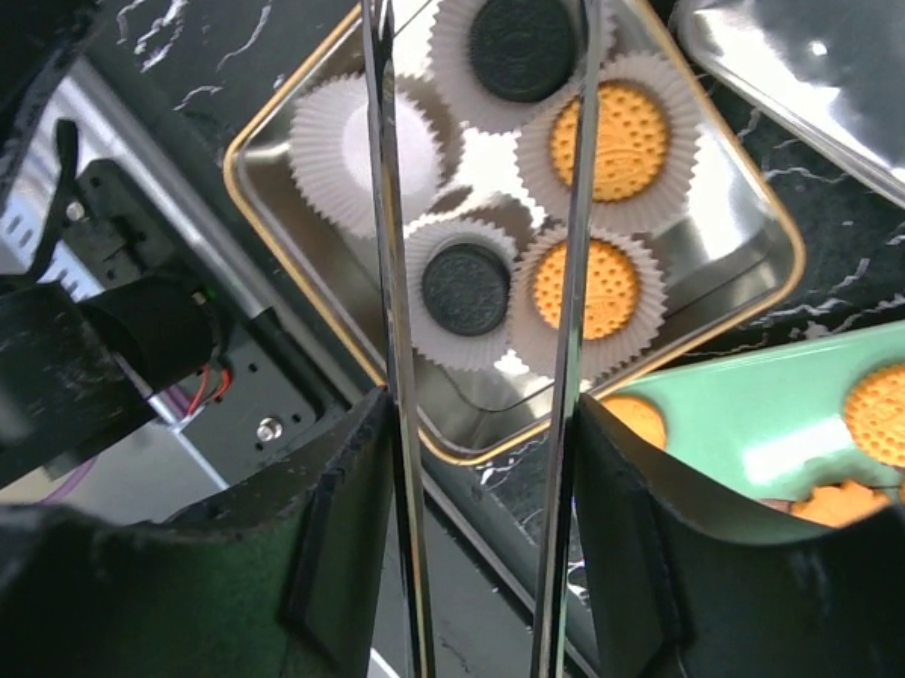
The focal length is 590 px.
<question>In a Ken Burns effect going from the round black cookie @ (521, 32) to the orange cookie @ (904, 414), does the view drift left or right?</question>
<answer>right</answer>
<question>In standard image coordinates, is the x value of the orange cookie @ (904, 414) less than half the image width?</question>
<answer>no</answer>
<question>Suppose a toy car drives from the mint-green tray @ (753, 420) straight to the photo's right side. Does it have to cross the middle of the photo?</question>
<answer>no</answer>
